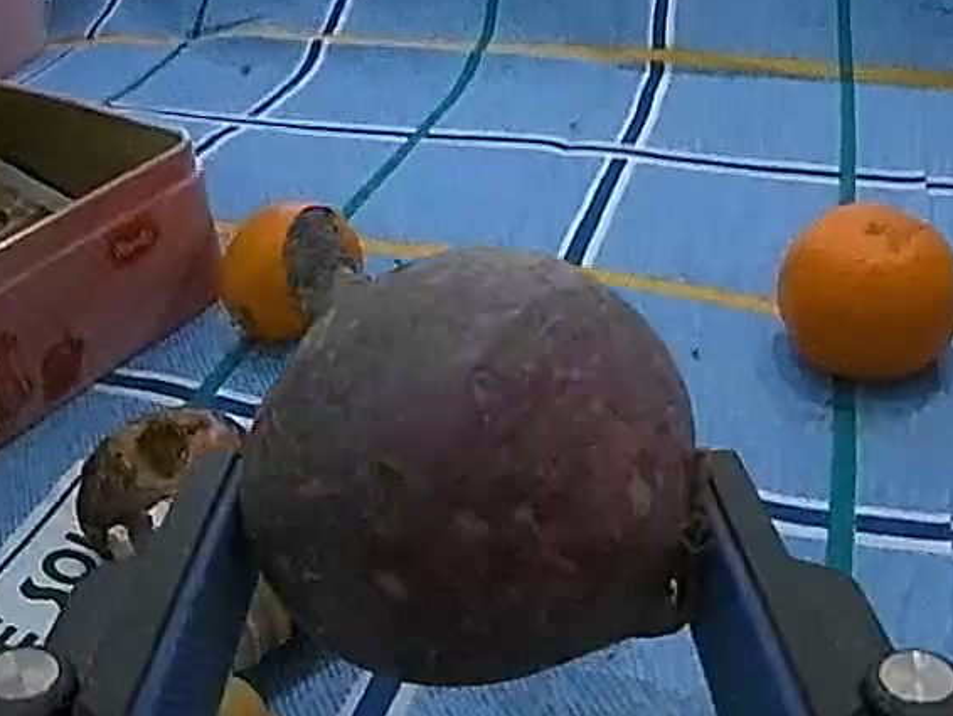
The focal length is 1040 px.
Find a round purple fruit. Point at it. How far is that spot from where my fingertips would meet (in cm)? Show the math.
Where the fingertips would meet: at (467, 491), depth ≈ 12.9 cm
Round purple fruit: at (475, 489), depth ≈ 9.2 cm
Ahead = object depth − fingertip depth = 9.2 − 12.9 = -3.7 cm
Right of the fingertips ≈ 0.0 cm
Down from the fingertips ≈ -1.1 cm
Straight-line distance = √(ahead² + right² + down²) = √((-3.7)² + 0.0² + (-1.1)²) = 3.9 cm
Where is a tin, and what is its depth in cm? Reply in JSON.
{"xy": [46, 312], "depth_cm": 24.8}
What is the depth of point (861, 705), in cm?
7.3
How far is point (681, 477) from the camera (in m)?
0.101
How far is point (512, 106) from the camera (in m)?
0.401
